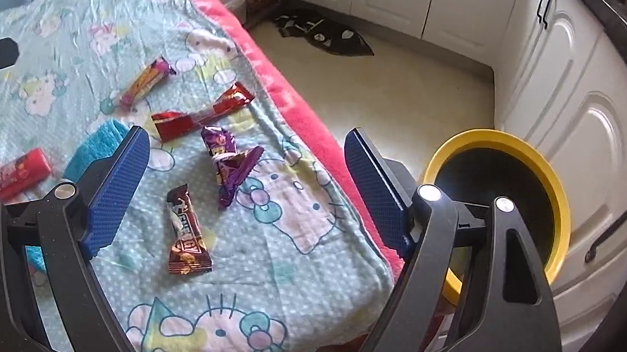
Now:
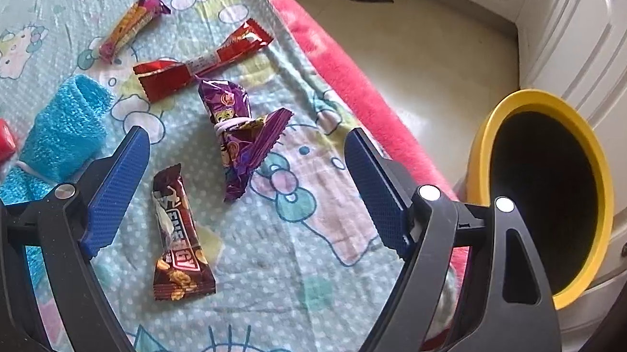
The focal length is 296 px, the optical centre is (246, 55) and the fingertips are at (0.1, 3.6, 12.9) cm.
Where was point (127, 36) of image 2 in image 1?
[143, 91]
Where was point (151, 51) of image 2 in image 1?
[161, 103]
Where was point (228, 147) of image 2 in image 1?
[221, 172]
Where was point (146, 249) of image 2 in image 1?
[161, 242]
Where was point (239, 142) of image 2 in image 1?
[229, 168]
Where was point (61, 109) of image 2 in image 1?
[103, 142]
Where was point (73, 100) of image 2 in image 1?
[112, 136]
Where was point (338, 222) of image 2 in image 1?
[297, 224]
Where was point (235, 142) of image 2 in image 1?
[226, 168]
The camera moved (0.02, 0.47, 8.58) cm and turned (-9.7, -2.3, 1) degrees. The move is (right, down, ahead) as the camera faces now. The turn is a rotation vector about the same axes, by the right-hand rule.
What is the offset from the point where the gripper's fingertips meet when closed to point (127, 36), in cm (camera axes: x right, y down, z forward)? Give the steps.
Match in image 1: (143, 91)
Lens distortion: small
Corrected for the turn = (143, 91) rotated by (9.7, 2.3, -1) degrees = (157, 42)
Disparity in x = 157 - 127 = 30 px
Pixels from centre = 157 - 246 = -89 px
Depth = (focal length * move right - pixels from centre * move ahead) / disparity = (296 * 0.02 - (-89) * 8.58) / 30 = (5.92 - (-763.62)) / 30 = 769.54 / 30 = 25.7 cm
Right of the camera ~ -11.0 cm
Down from the camera ~ -1.7 cm
From the fingertips = (right, down, depth) - fingertips = (-11.0, -1.7, 25.7) - (0.1, 3.6, 12.9) = (-11.1, -5.3, 12.8) cm
Between the fingers? no
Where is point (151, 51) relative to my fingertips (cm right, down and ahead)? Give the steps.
Match in image 1: (161, 103)
Lens distortion: small
Corrected for the turn = (161, 103) rotated by (9.7, 2.3, -1) degrees = (175, 54)
Disparity in x = 175 - 151 = 24 px
Pixels from centre = 175 - 246 = -71 px
Depth = (focal length * move right - pixels from centre * move ahead) / disparity = (296 * 0.02 - (-71) * 8.58) / 24 = (5.92 - (-609.18)) / 24 = 615.1 / 24 = 25.6 cm
Right of the camera ~ -8.5 cm
Down from the camera ~ -0.4 cm
From the fingertips = (right, down, depth) - fingertips = (-8.5, -0.4, 25.6) - (0.1, 3.6, 12.9) = (-8.6, -4.0, 12.7) cm
Between the fingers? no
